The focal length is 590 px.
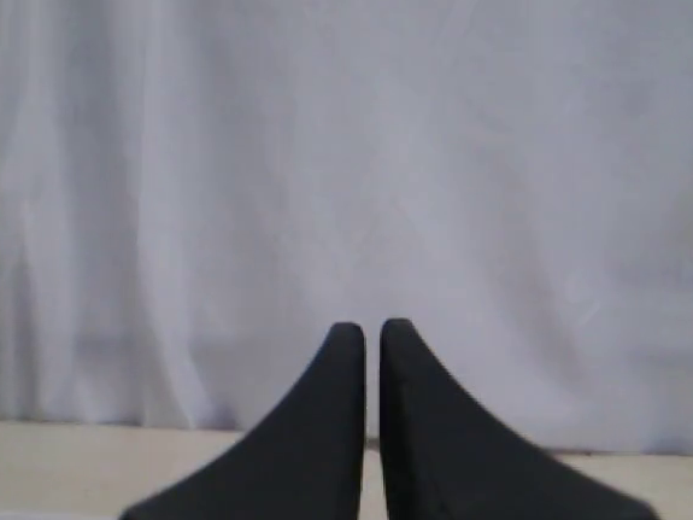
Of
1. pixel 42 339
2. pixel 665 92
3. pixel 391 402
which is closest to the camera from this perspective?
pixel 391 402

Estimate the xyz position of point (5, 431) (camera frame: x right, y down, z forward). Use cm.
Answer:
(-44.6, 22.3, 80.0)

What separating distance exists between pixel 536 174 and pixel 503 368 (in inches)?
8.88

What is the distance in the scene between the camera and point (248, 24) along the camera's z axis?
25.89 inches

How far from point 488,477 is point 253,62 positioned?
2.172 feet

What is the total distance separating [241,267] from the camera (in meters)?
0.72

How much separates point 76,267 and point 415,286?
428 mm

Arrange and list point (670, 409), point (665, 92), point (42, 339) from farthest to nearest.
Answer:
point (42, 339), point (670, 409), point (665, 92)

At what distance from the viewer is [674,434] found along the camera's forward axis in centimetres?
68.6

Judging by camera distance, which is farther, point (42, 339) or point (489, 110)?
point (42, 339)

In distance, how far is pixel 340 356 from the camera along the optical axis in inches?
3.94

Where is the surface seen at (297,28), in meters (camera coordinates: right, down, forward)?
(-0.055, -0.258, 0.651)

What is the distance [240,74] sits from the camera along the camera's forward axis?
2.203 feet

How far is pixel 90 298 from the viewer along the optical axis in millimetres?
767

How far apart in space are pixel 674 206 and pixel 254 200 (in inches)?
18.25

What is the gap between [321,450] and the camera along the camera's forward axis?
0.236ft

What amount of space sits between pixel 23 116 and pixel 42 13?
123 millimetres

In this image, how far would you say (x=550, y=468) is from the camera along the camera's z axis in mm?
66

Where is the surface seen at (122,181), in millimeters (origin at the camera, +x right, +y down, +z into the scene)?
(-273, -96, 724)

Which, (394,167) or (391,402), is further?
(394,167)

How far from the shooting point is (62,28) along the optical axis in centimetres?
69.5

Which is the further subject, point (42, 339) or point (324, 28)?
point (42, 339)

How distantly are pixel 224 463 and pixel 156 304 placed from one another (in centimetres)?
71.1
